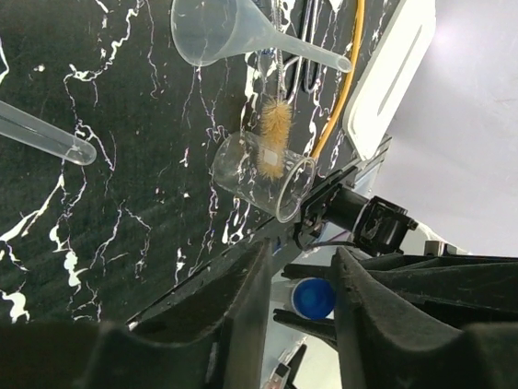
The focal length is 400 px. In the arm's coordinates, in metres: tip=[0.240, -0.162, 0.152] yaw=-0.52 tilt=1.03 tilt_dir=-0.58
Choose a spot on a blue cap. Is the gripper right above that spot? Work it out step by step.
Blue cap: at (312, 294)
Where the gripper would land: (57, 111)
Gap right in the picture ≈ -0.019 m, ignoring height (the point only appears right of the landing spot because of the viewpoint)
Gap up in the picture ≈ 0.009 m, ignoring height (the point only appears below the landing spot because of the viewpoint)
Picture right, in the arm's axes = (cos(yaw), sin(yaw)) = (cos(-0.52), sin(-0.52)) = (0.868, -0.497)
Picture up, in the arm's axes = (-sin(yaw), cos(yaw)) = (0.497, 0.868)
Move = gap right * picture right + gap up * picture up = -0.019 * (0.868, -0.497) + 0.009 * (0.497, 0.868) = (-0.012, 0.017) m
New position = tip + move = (0.240, -0.162) + (-0.012, 0.017) = (0.228, -0.145) m
Distance to move = sqrt((-0.012)^2 + 0.017^2) = 0.021 m
Lined up (within 0.02 m)? 0.021 >= 0.02, so no
